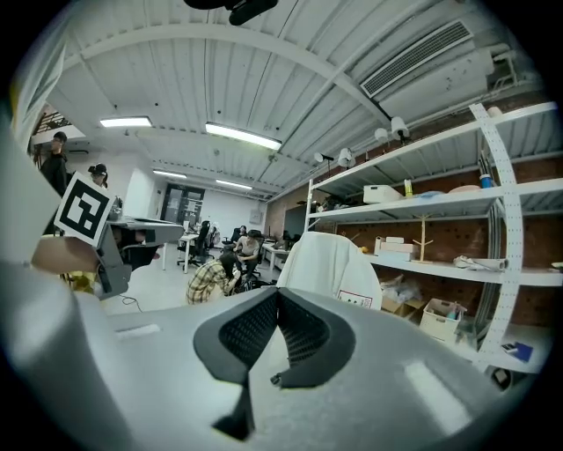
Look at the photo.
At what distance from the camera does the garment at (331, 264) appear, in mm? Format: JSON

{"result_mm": 439}

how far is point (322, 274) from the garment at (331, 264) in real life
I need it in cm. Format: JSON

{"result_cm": 4.8}

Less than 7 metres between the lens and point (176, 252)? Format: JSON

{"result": true}

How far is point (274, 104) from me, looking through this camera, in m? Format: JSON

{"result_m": 1.478}

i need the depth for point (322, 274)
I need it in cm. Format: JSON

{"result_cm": 44.9}

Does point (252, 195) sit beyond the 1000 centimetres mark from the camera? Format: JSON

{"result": false}

